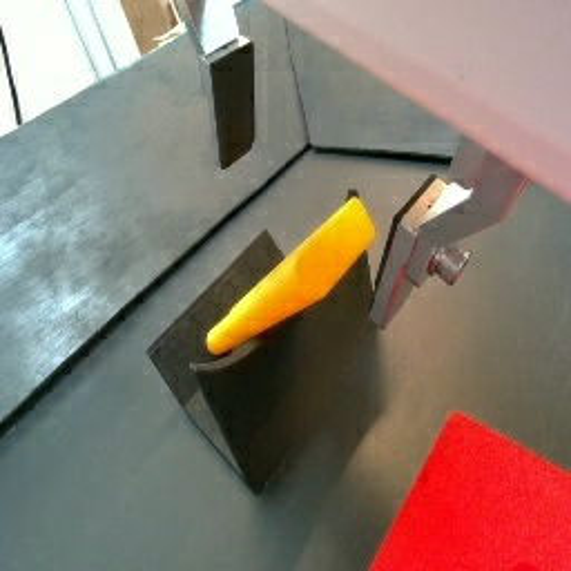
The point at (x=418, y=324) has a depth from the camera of 22.8 cm.
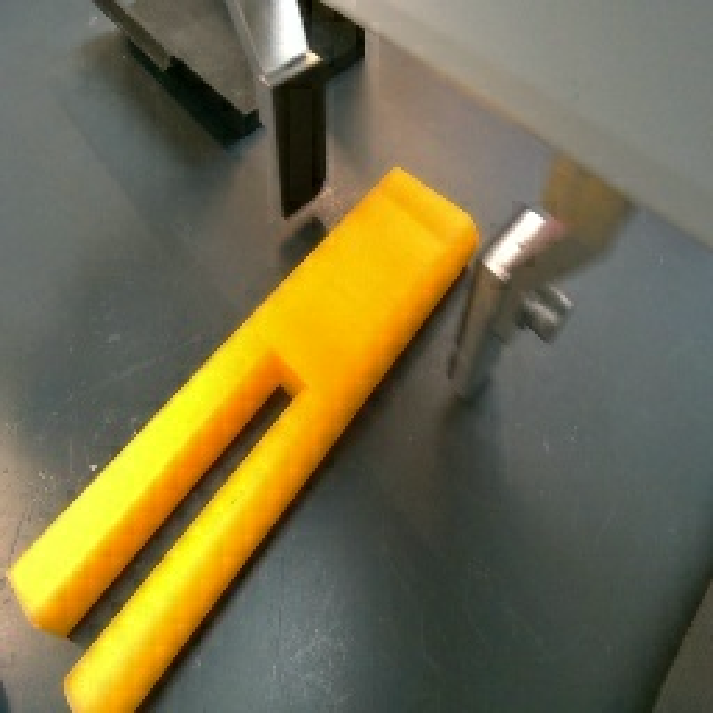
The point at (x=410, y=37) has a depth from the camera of 7.0 cm.
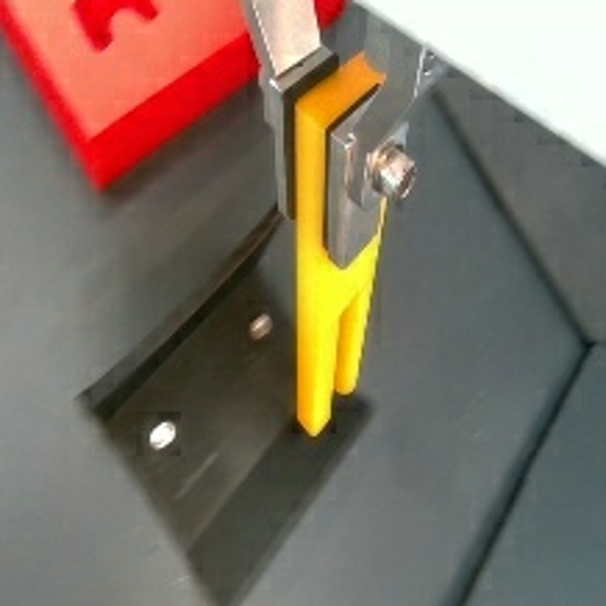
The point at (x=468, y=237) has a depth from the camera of 36.4 cm.
